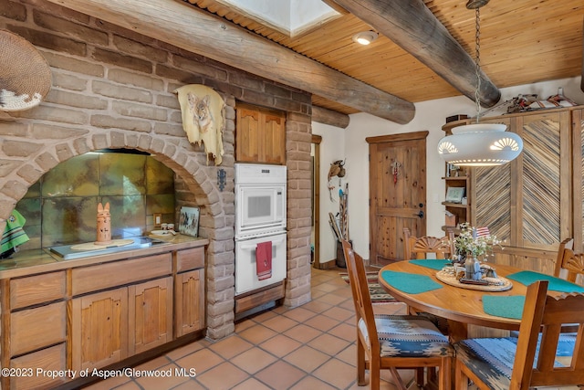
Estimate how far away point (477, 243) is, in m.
1.986
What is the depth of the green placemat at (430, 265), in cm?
244.1
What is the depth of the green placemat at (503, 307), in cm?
154.6
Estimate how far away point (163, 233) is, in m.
2.922
